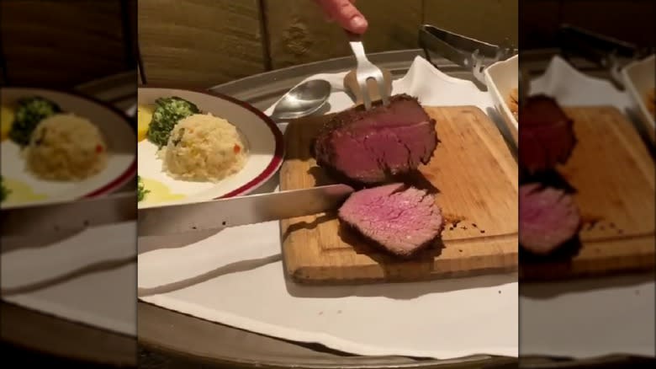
I want to know how far the surface at x=510, y=232 is from the camera. [cm] Tell me briefly.

The surface at x=510, y=232 appears at a camera distance of 96.9 cm.

I want to know how far the white plate at pixel x=232, y=184 is from the camera. [cm] Tell me briefly.

The white plate at pixel x=232, y=184 appears at a camera distance of 98.2 cm.

I want to know how far the carving knife is from the camera. [cm] Tell me briefly.

The carving knife appears at a camera distance of 96.1 cm.

I want to know how far the white serving dish at pixel x=503, y=89 is from the camera. [cm] Tell me briefly.

The white serving dish at pixel x=503, y=89 appears at a camera distance of 95.4 cm.

I want to know how far the sliced beef at pixel x=377, y=141 is from the camera. [cm] Tell me briefly.

The sliced beef at pixel x=377, y=141 appears at a camera distance of 103.6 cm.

